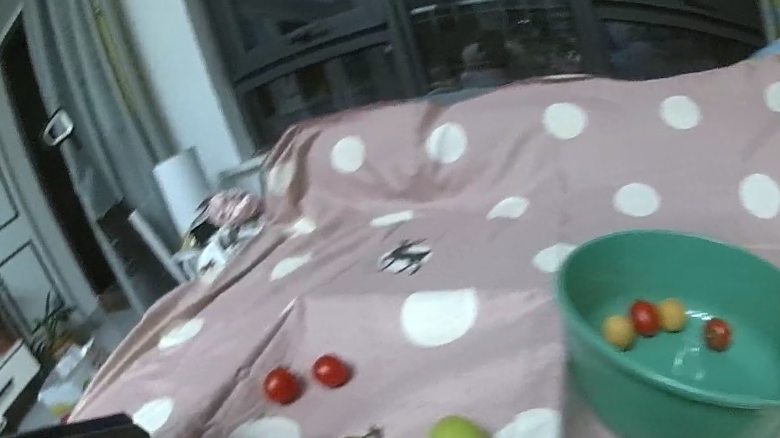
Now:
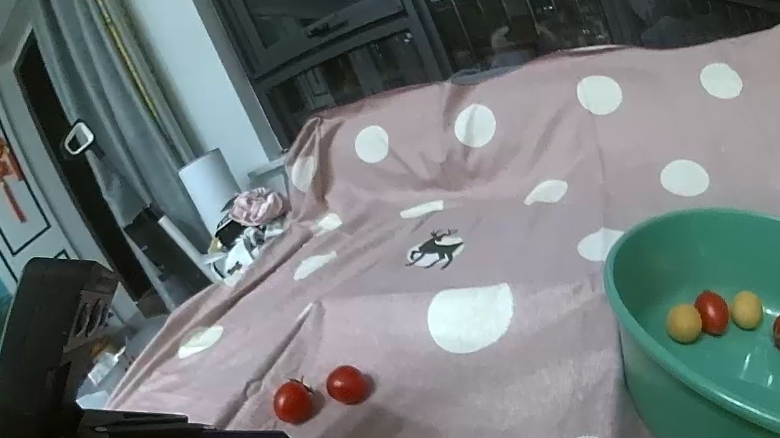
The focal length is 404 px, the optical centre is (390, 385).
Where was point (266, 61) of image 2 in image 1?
[246, 64]
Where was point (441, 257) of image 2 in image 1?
[411, 263]
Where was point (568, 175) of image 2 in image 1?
[529, 193]
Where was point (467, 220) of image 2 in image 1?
[434, 230]
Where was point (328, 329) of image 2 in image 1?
[310, 323]
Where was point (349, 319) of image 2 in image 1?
[329, 315]
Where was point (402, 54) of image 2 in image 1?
[376, 64]
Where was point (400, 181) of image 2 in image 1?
[372, 190]
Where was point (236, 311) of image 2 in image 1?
[215, 307]
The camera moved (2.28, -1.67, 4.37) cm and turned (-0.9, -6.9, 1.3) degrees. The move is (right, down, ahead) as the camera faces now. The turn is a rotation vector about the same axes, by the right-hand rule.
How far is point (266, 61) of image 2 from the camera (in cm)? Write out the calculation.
In image 1: (246, 64)
Lens distortion: too large to triangulate
Depth by eye ≈ 104.1 cm
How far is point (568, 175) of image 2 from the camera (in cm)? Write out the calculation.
In image 1: (529, 193)
Lens distortion: too large to triangulate
Depth by eye ≈ 46.5 cm
